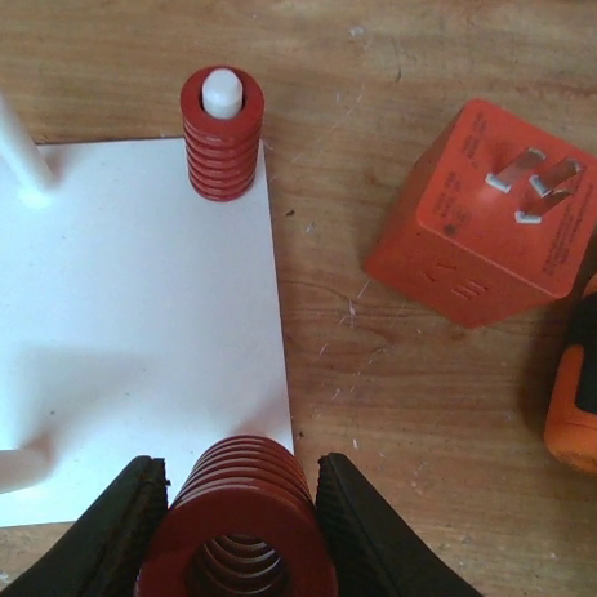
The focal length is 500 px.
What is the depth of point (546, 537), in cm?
20.2
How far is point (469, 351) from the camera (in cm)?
22.2
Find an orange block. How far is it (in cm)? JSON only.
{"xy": [488, 231], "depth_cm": 17.2}
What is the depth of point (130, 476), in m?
0.080
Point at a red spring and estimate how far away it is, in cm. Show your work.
Position in the image: (221, 147)
Opposite edges: (185, 134), (259, 134)
Span in pixels = 259 - 185 = 74 px
Real span: about 2.7 cm
Depth = focal length * real span / span in pixels = 500 * 2.7 / 74 = 18.2 cm
